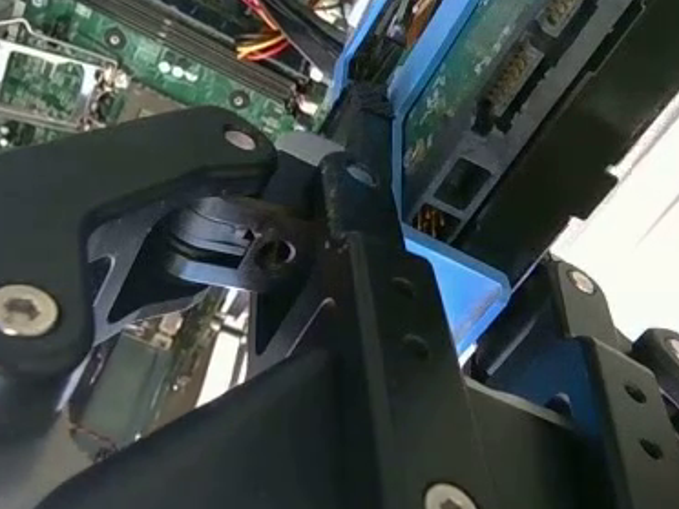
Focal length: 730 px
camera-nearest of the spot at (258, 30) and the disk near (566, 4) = disk near (566, 4)
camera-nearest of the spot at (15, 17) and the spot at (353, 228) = spot at (353, 228)
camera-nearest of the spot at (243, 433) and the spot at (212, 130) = spot at (243, 433)
